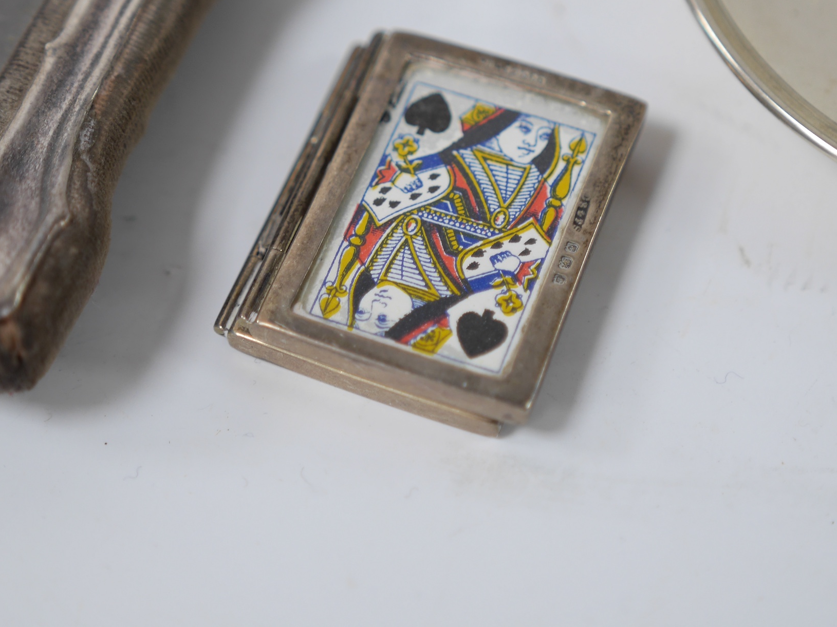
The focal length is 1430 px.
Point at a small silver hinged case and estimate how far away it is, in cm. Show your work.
Pixel: (433, 231)
Edges: (312, 376), (561, 78)
Apparent span = √((561 − 312)² + (376 − 78)²) = 388 px
Physical span ≈ 4.8 cm
Distance = focal length × physical span / apparent span = 1430 × 4.8 / 388 = 17.7 cm
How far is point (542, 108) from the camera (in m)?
0.185
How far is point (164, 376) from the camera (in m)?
0.177
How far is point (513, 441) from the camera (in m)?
0.174
